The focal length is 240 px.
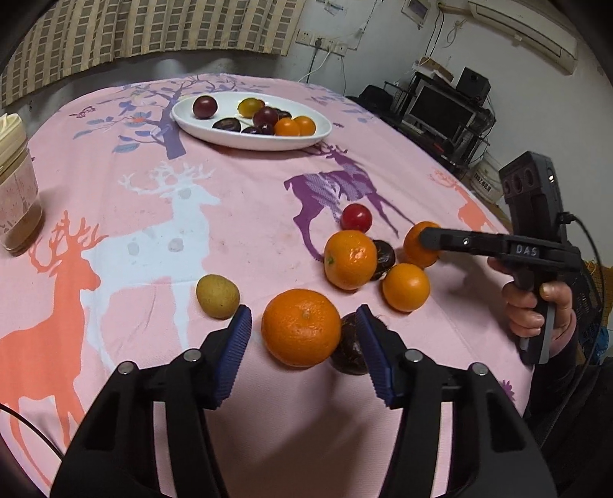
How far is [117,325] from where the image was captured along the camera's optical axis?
10.9 cm

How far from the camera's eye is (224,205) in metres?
0.205

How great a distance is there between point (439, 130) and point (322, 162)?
55.95 inches

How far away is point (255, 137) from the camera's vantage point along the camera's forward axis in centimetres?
23.7

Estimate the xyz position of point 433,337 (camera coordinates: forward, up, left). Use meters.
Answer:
(0.167, -0.071, -0.109)

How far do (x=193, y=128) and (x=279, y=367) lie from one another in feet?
0.883

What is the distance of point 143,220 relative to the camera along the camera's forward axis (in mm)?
166

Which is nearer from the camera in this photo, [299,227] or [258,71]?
[299,227]

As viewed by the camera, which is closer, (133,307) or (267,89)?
(133,307)

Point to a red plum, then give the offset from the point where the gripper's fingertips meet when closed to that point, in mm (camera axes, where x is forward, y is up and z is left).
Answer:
(357,217), offset (81, 67, -50)

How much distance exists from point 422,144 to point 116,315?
122.8 centimetres

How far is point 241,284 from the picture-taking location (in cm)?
15.9

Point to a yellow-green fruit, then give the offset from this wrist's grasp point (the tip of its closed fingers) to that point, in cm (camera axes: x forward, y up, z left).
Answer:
[217,296], offset (-0.3, 1.0, 4.9)

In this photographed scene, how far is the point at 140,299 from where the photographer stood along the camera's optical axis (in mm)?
126

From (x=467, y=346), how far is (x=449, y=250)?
0.093 meters

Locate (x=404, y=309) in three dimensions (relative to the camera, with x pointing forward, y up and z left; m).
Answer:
(0.166, -0.044, -0.077)

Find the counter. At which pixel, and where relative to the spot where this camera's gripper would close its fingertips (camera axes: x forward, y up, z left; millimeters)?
[238,214], offset (72, 69, 58)

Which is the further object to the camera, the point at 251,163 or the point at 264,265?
the point at 251,163

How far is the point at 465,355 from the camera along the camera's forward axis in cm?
15.9

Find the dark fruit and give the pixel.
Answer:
(351,354)

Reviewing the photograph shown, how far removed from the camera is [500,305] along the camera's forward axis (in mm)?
215
